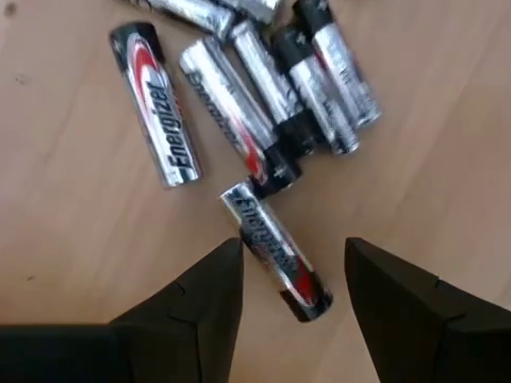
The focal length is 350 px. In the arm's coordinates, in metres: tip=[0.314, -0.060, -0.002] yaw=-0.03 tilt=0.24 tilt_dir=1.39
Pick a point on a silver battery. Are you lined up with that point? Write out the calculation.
Silver battery: pixel (207, 17)
Going straight down, the gripper lands at: (297, 255)
Gap right in the picture ≈ -0.027 m
Gap up in the picture ≈ 0.071 m
Picture right, in the arm's axes = (cos(yaw), sin(yaw)) = (cos(-0.03), sin(-0.03)) = (1.000, -0.030)
Picture up, in the arm's axes = (-sin(yaw), cos(yaw)) = (0.030, 1.000)
Move = gap right × picture right + gap up × picture up = -0.027 × (1.000, -0.030) + 0.071 × (0.030, 1.000) = (-0.025, 0.072) m
Goal = tip + move = (0.314, -0.060) + (-0.025, 0.072) = (0.289, 0.012) m
Length of the move = √((-0.025)² + 0.072²) = 0.076 m
Lined up (within 0.02 m)? 0.076 ≥ 0.02, so no
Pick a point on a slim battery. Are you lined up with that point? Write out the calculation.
Slim battery: pixel (344, 70)
Going straight down, the gripper lands at: (297, 255)
Gap right in the picture ≈ 0.012 m
Gap up in the picture ≈ 0.056 m
Picture right, in the arm's axes = (cos(yaw), sin(yaw)) = (cos(-0.03), sin(-0.03)) = (1.000, -0.030)
Picture up, in the arm's axes = (-sin(yaw), cos(yaw)) = (0.030, 1.000)
Move = gap right × picture right + gap up × picture up = 0.012 × (1.000, -0.030) + 0.056 × (0.030, 1.000) = (0.014, 0.056) m
Goal = tip + move = (0.314, -0.060) + (0.014, 0.056) = (0.328, -0.004) m
Length of the move = √(0.014² + 0.056²) = 0.058 m
Lined up (within 0.02 m)? 0.058 ≥ 0.02, so no
